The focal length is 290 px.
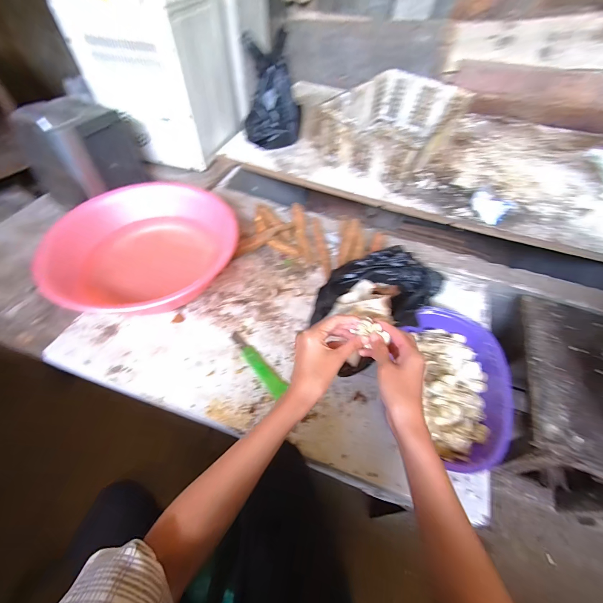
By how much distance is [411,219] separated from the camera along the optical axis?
5.028ft

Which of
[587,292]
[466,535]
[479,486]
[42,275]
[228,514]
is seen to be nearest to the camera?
[466,535]

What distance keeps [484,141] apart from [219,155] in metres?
1.02

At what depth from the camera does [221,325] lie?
2.148 ft

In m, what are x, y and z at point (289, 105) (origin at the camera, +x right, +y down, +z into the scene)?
(-0.041, -0.661, 0.977)

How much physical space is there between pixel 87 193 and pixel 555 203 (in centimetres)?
138.1

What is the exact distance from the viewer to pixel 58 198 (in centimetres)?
81.0

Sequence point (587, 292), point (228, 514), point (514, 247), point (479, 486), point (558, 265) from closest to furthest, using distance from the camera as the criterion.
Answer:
point (228, 514) → point (479, 486) → point (587, 292) → point (558, 265) → point (514, 247)

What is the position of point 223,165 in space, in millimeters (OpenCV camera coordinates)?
(-264, -462, 983)

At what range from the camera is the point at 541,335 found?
63.6 cm

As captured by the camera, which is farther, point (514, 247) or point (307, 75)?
point (307, 75)

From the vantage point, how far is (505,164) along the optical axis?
1.04 meters

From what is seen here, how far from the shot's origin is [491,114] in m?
1.25

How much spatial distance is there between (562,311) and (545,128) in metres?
1.01

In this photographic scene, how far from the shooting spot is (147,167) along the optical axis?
916 millimetres

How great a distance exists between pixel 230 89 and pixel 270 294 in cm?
79.0

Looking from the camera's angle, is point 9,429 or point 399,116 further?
point 399,116

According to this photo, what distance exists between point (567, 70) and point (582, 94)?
0.12 m

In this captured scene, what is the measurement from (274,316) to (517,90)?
4.515ft

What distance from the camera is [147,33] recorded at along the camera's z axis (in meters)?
0.70

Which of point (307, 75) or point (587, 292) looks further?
point (307, 75)

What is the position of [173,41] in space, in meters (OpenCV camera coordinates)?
(-0.304, -0.618, 0.689)

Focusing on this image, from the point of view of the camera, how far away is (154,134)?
923mm
